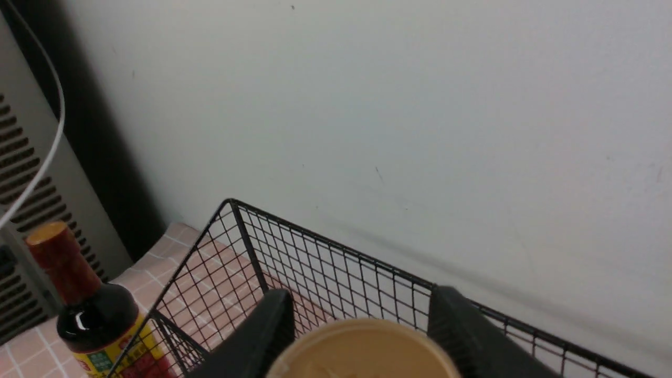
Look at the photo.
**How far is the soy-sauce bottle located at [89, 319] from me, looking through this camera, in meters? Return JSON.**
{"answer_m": 0.395}

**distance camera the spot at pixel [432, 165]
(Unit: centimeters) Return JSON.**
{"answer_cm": 33.8}

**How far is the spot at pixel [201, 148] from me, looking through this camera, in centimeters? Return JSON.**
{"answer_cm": 62.0}

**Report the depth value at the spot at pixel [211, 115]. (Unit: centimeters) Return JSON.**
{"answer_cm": 55.9}

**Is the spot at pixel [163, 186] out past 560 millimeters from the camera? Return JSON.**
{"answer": true}

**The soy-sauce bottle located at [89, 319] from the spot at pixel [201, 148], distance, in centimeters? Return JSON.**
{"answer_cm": 28.0}

